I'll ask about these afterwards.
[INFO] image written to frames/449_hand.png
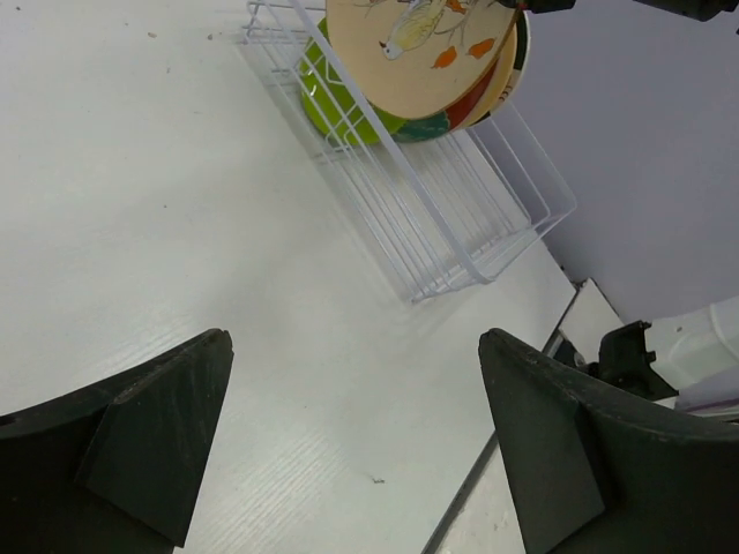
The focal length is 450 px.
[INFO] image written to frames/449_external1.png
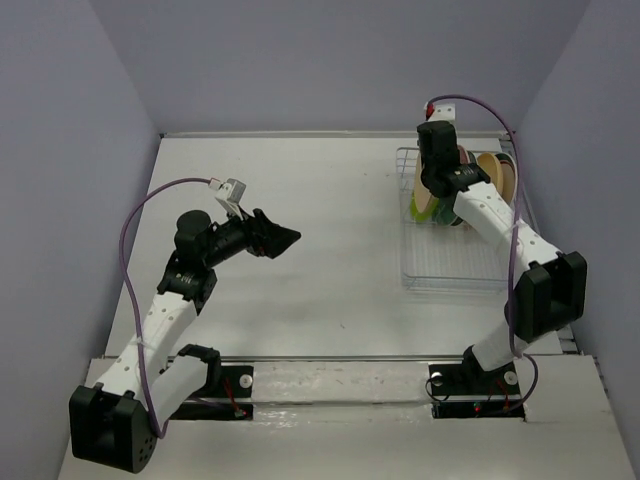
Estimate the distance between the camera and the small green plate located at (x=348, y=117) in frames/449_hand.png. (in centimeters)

49.5

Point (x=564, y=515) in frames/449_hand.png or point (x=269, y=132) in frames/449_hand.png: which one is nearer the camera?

point (x=564, y=515) in frames/449_hand.png

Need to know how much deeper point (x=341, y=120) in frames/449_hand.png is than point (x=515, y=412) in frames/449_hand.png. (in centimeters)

39.3

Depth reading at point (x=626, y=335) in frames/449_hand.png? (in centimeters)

52.1

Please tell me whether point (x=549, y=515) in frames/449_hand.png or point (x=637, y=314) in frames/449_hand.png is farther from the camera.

point (x=637, y=314) in frames/449_hand.png

